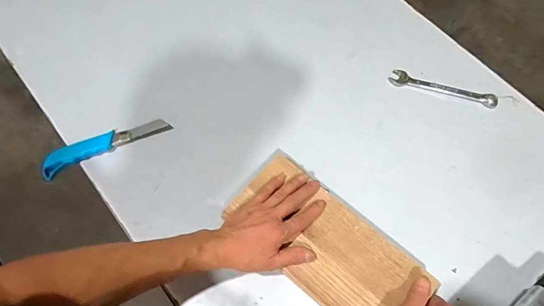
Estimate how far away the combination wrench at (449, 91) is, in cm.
65.7
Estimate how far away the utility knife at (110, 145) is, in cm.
61.1
